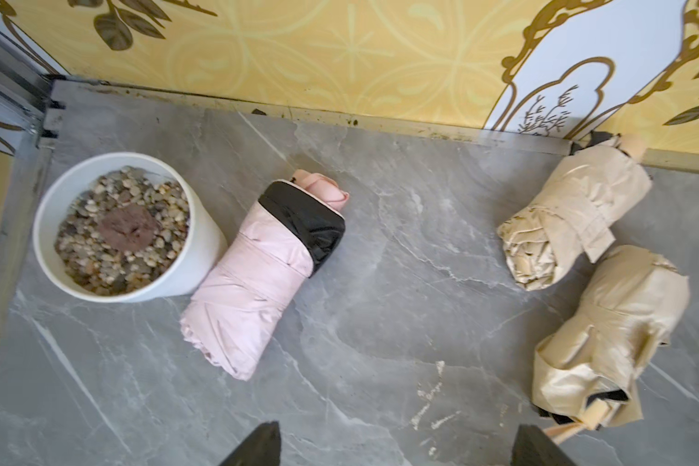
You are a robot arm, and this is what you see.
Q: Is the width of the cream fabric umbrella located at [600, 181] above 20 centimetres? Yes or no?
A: No.
